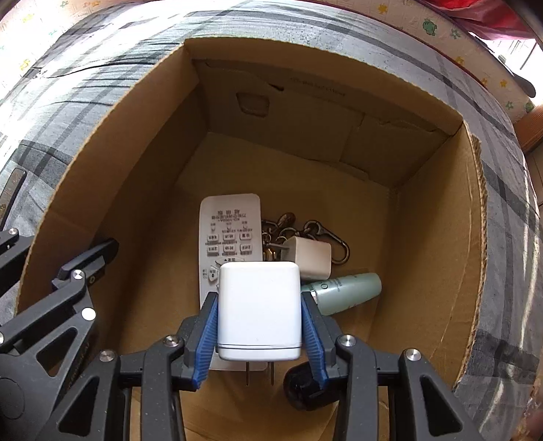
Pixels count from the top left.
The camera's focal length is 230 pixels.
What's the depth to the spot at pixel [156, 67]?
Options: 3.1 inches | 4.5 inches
4.5 inches

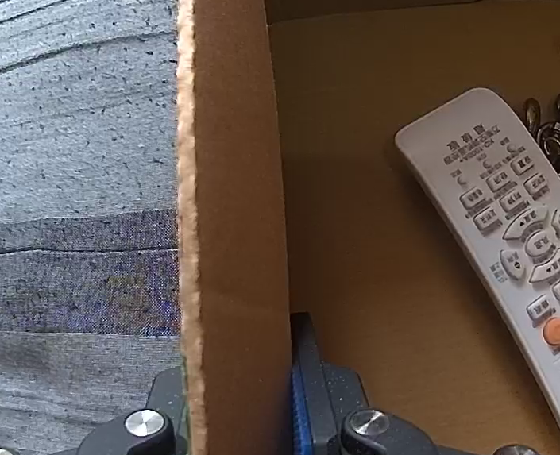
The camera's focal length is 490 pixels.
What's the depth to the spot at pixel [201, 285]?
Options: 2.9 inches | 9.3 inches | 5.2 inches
2.9 inches

